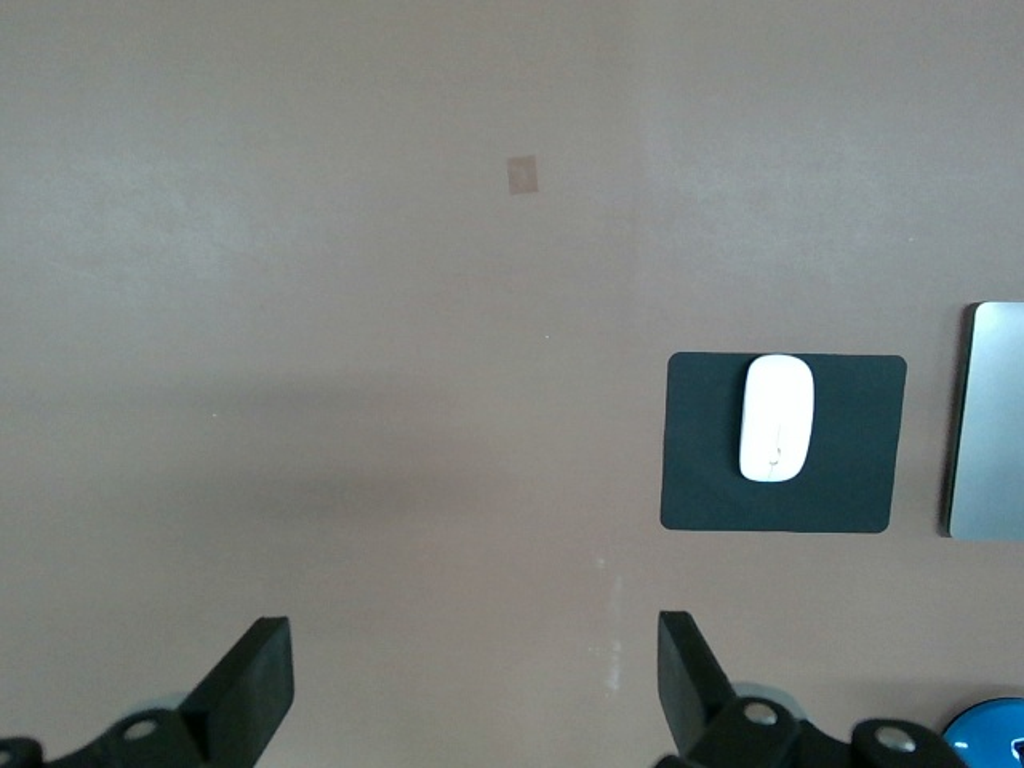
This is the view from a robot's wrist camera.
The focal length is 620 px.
Query: Estimate the actual length of the white mouse. Reply in plain English.
Result: 0.109m.
Query: So how far away from us is the white mouse in this picture? Reply in plain English.
Result: Looks like 0.530m.
Query: Jaw opening for the white mouse? Reply in plain English.
Result: Maybe 0.060m.
